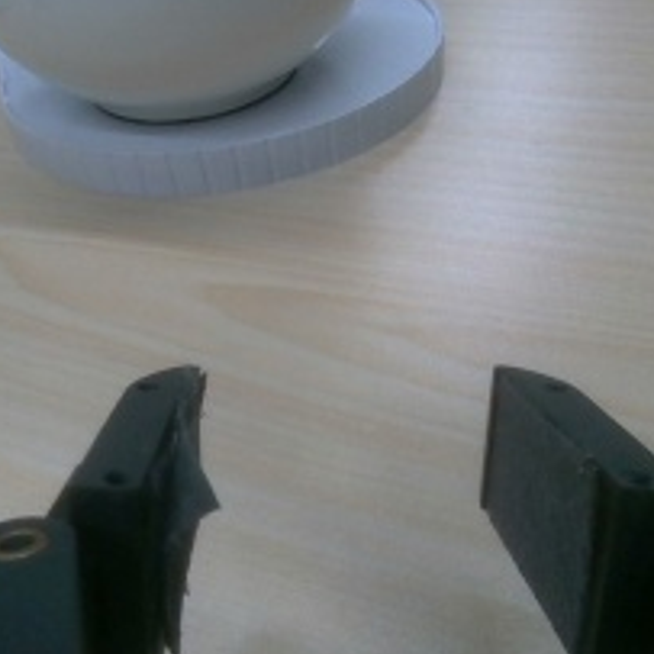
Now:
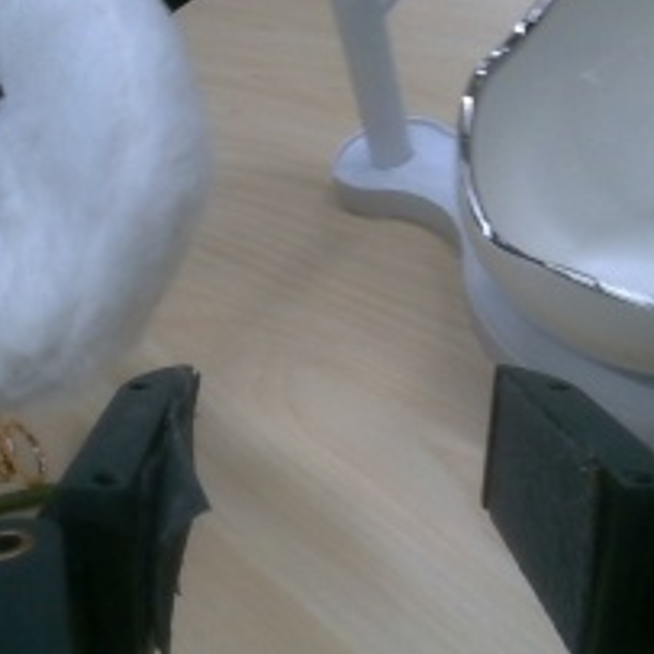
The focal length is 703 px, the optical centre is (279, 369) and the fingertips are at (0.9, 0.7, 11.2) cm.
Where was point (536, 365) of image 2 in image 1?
[79, 145]
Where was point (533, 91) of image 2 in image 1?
out of view
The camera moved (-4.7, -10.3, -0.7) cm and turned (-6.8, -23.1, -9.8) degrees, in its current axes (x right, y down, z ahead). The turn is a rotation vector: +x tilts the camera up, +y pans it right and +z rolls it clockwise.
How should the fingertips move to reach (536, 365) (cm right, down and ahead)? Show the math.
In image 1: (79, 145)
Lens distortion: small
Corrected for the turn = (79, 145) rotated by (6.8, 23.1, 9.8) degrees = (414, 47)
Disparity in y = 47 - 365 = -318 px
Pixels from centre = 47 - 369 = -322 px
Depth = (focal length * move down - pixels from centre * move ahead) / disparity = (703 * (-10.3) - (-322) * (-0.7)) / (-318) = (-7240.9 - 225.4) / (-318) = -7466.3 / (-318) = 23.5 cm
Right of the camera = (x - centre x) * depth / focal length = (536 - 279) * 23.5 / 703 = 8.6 cm
Down from the camera = (y - centre y) * depth / focal length = (365 - 369) * 23.5 / 703 = -0.1 cm
From the fingertips = (right, down, depth) - fingertips = (8.6, -0.1, 23.5) - (0.9, 0.7, 11.2) = (7.7, -0.8, 12.3) cm
Is that point where the fingertips would close? no
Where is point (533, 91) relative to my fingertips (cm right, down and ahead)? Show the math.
In image 1: out of view, so can't triangulate
Estimated depth ≈ 22.3 cm
Right of the camera = (x - centre x) * depth / focal length = (533 - 279) * 22.3 / 703 = 8.1 cm
Down from the camera = (y - centre y) * depth / focal length = (91 - 369) * 22.3 / 703 = -8.8 cm
From the fingertips = (right, down, depth) - fingertips = (8.1, -8.8, 22.3) - (0.9, 0.7, 11.2) = (7.2, -9.5, 11.1) cm
Is that point where the fingertips would close? no
